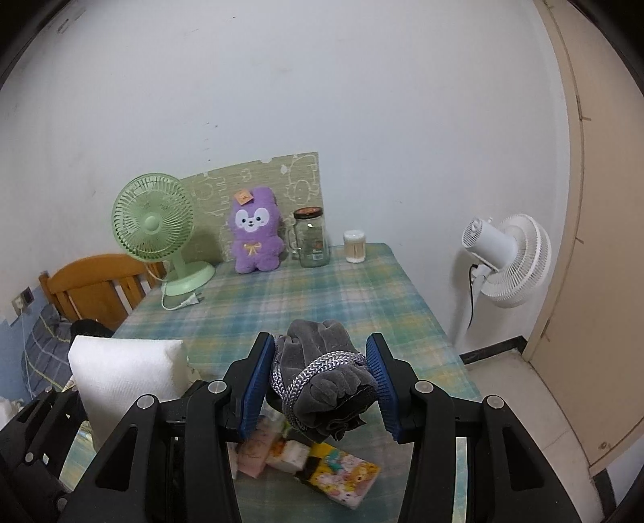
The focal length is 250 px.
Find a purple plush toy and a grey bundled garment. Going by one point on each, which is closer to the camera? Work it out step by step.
Purple plush toy: pixel (253, 222), depth ≈ 59.8 cm
Grey bundled garment: pixel (323, 400), depth ≈ 8.5 cm
Depths: 8.5 < 59.8
Closer: grey bundled garment
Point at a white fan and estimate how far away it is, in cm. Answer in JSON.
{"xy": [515, 251], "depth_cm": 52.6}
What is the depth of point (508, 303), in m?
0.542
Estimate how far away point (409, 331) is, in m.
0.379
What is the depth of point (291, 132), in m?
0.571
